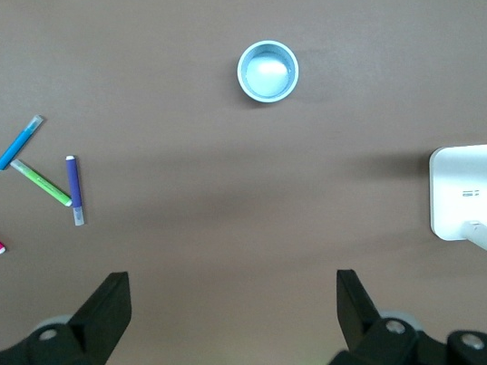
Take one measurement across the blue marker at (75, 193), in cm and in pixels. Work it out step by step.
Physical size: about 13.3 cm
Endpoints: (70, 155), (80, 224)
Size in the image = sqrt((80 - 70)^2 + (224 - 155)^2) = 70 px
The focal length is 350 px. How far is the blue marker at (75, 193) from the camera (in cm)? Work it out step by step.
Distance = focal length * physical size / size in the image = 350 * 13.3 / 70 = 66.5 cm
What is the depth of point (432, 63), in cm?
59.5
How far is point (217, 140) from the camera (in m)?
0.632
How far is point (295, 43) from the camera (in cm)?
60.2
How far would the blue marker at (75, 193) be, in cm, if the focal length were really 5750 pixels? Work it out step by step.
Distance = focal length * physical size / size in the image = 5750 * 13.3 / 70 = 1092.5 cm
